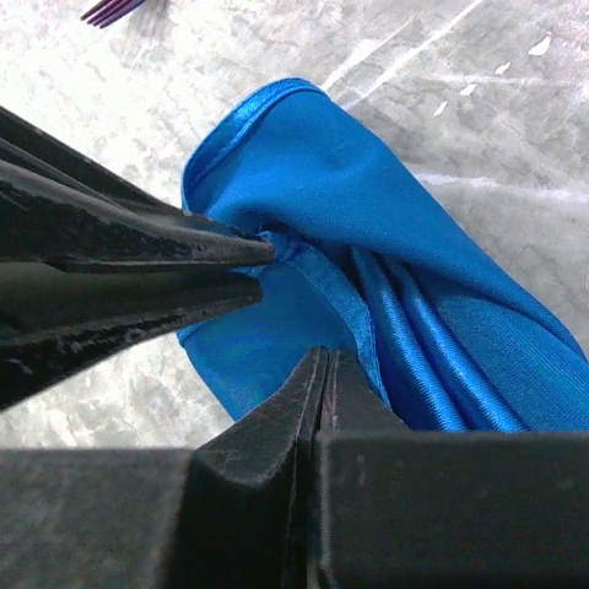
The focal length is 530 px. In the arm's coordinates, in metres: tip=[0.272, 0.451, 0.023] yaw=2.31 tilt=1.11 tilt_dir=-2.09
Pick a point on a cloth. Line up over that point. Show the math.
Cloth: at (384, 287)
Going straight down, the gripper lands at: (355, 359)
Gap right in the picture ≈ 0.019 m
Gap up in the picture ≈ 0.018 m
Picture right, in the arm's axes = (cos(yaw), sin(yaw)) = (cos(2.31), sin(2.31)) = (-0.674, 0.739)
Picture up, in the arm's axes = (-sin(yaw), cos(yaw)) = (-0.739, -0.674)
Move = gap right × picture right + gap up × picture up = 0.019 × (-0.674, 0.739) + 0.018 × (-0.739, -0.674) = (-0.026, 0.002) m
New position = tip + move = (0.272, 0.451) + (-0.026, 0.002) = (0.246, 0.453) m
Length of the move = √((-0.026)² + 0.002²) = 0.026 m
Lined up to begin with (within 0.02 m)? 0.026 ≥ 0.02, so no
